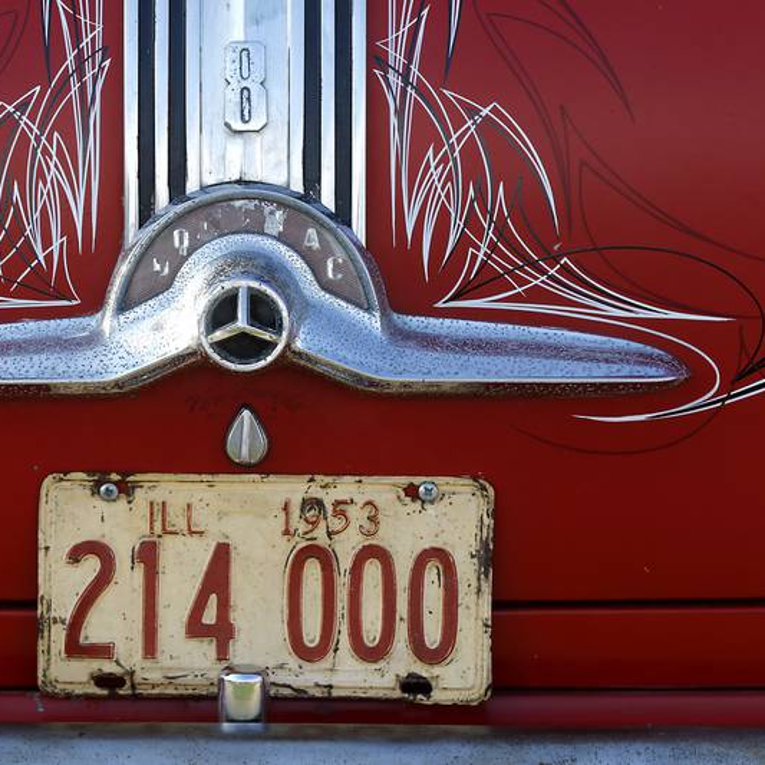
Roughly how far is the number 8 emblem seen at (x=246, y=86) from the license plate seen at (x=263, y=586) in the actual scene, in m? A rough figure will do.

Around 0.34 m.

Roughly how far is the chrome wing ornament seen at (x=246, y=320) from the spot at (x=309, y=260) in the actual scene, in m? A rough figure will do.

Around 0.07 m.

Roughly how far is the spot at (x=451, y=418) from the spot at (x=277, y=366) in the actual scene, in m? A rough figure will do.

Around 0.12 m.

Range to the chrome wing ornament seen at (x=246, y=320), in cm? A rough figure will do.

Around 116 cm.

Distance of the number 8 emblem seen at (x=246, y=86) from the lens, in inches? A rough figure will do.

Around 48 in.

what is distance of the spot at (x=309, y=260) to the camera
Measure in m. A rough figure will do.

Around 1.20 m.

